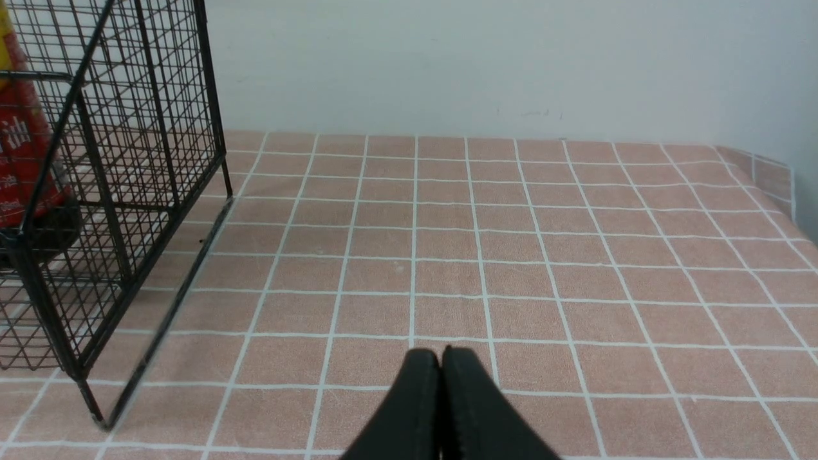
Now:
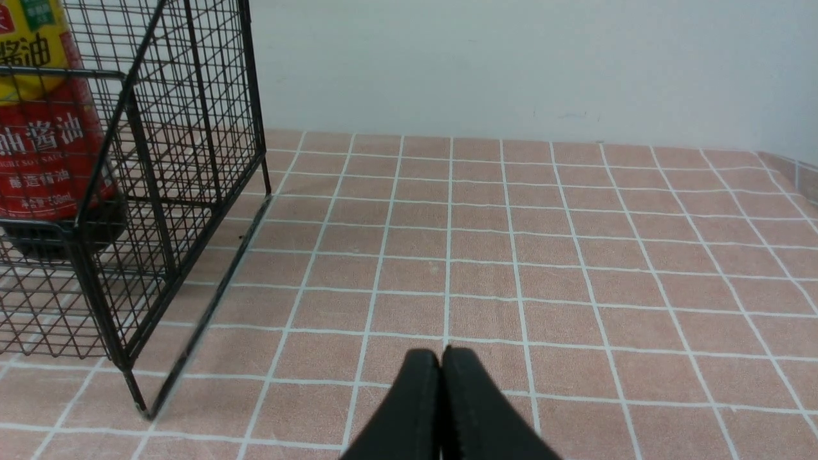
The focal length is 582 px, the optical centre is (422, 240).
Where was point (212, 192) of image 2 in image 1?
[169, 196]
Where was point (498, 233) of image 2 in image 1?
[463, 231]
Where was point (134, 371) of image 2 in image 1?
[90, 381]
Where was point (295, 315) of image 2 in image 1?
[257, 319]
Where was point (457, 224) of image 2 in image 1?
[422, 223]
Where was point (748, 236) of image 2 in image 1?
[706, 229]
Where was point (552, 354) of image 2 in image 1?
[517, 350]
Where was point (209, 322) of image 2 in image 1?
[168, 328]
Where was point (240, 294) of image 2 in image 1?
[200, 300]
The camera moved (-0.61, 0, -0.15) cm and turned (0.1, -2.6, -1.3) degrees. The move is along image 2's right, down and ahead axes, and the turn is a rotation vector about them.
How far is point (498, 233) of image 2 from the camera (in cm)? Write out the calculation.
Match in image 1: (463, 231)
Lens distortion: small
Corrected for the turn = (463, 231) rotated by (-0.1, 2.6, 1.3) degrees = (490, 233)
Parallax in x = 490 - 498 = -8 px, too small to triangulate
Depth ~ 45.0 cm
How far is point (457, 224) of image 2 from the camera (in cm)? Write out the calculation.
Match in image 1: (422, 223)
Lens distortion: small
Corrected for the turn = (422, 223) rotated by (-0.1, 2.6, 1.3) degrees = (449, 224)
Parallax in x = 449 - 457 = -8 px, too small to triangulate
Depth ~ 46.0 cm
